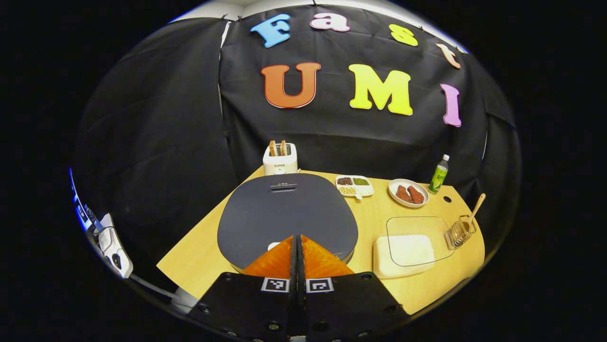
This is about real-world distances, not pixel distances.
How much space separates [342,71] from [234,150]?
794 millimetres

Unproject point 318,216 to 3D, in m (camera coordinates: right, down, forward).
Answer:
(0.020, 0.062, 0.186)

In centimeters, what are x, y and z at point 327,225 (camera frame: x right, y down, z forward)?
(3.0, 7.1, 17.2)

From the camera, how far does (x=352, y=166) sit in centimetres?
78.9

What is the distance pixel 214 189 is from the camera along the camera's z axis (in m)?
0.828

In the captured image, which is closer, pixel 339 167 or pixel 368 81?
pixel 368 81

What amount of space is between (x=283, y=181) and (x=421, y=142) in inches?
30.94

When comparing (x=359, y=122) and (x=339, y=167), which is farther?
(x=339, y=167)

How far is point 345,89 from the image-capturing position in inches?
23.70

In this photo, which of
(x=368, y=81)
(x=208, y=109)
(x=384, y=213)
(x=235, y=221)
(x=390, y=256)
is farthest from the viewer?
(x=208, y=109)

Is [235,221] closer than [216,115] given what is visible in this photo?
Yes

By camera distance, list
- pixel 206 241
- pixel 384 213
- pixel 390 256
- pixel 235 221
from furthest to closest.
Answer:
pixel 384 213
pixel 206 241
pixel 390 256
pixel 235 221

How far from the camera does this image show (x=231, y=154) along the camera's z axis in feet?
2.863

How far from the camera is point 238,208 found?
0.639 feet

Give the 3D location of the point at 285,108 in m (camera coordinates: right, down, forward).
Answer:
(-0.087, -0.377, 0.692)

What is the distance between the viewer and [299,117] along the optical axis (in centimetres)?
70.7

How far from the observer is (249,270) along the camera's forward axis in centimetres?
7.5

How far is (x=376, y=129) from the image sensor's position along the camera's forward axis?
66.7 centimetres

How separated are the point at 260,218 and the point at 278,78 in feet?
2.472

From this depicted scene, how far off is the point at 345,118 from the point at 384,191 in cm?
42.9

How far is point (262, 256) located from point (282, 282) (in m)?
0.043

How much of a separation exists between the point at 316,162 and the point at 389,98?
55.7 cm

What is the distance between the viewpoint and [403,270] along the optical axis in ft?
0.664
